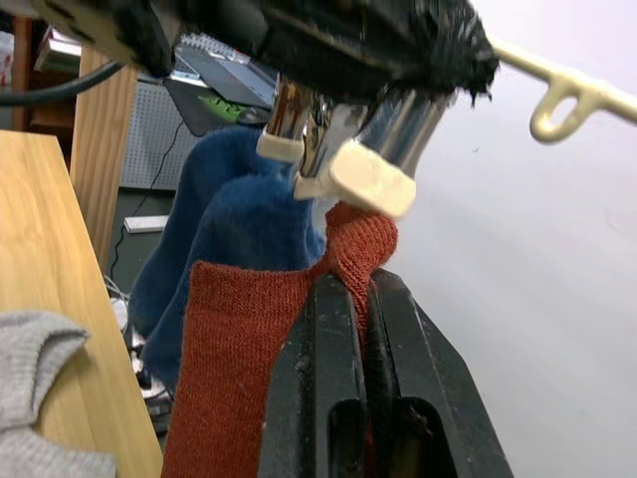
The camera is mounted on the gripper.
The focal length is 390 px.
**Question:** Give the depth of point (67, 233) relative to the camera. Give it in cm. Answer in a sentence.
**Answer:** Point (67, 233) has a depth from the camera of 33.0 cm.

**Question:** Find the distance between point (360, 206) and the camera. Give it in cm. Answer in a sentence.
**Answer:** Looking through the camera, point (360, 206) is about 8.9 cm away.

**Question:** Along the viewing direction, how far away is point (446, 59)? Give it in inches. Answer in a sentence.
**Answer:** The camera is separated from point (446, 59) by 2.9 in.

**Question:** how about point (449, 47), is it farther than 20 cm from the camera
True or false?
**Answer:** False

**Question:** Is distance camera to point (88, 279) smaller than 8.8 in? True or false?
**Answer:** False

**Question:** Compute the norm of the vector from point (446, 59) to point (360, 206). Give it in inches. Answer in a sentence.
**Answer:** Point (360, 206) lies at a distance from point (446, 59) of about 1.4 in.

